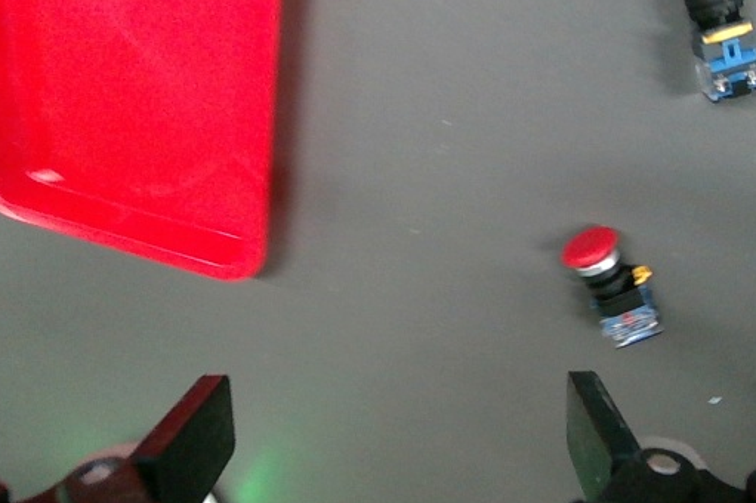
Query: Is the red tray @ (123, 42) inside 600 mm of the manipulator's finger tips? Answer yes or no.
Result: Yes.
Query: left or right of the jaws: the red buttons @ (608, 284)
Result: right
Query: How far ahead of the fingertips, along the approach axis, is the red buttons @ (608, 284) in mm? Roughly is fine.
Result: 205
